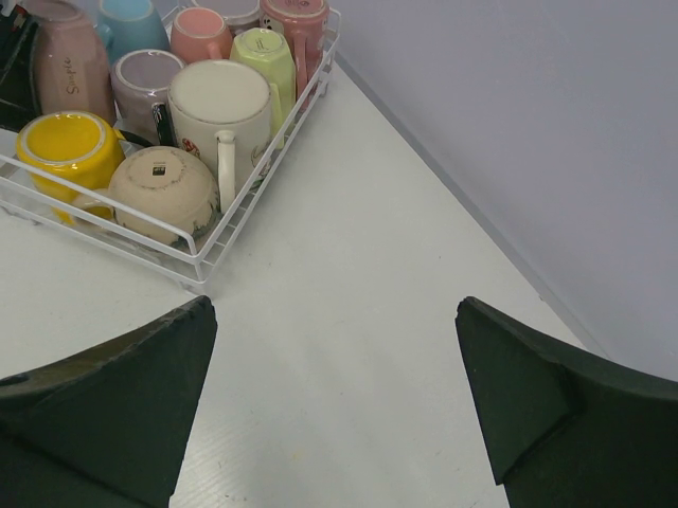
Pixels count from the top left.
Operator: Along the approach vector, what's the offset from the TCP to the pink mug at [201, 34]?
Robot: 40.7 cm
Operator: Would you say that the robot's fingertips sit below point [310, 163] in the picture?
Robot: Yes
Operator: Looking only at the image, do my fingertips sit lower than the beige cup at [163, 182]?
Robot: Yes
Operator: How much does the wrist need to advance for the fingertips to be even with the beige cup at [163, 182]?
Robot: 20.5 cm
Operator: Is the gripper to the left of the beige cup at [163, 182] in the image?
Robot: No
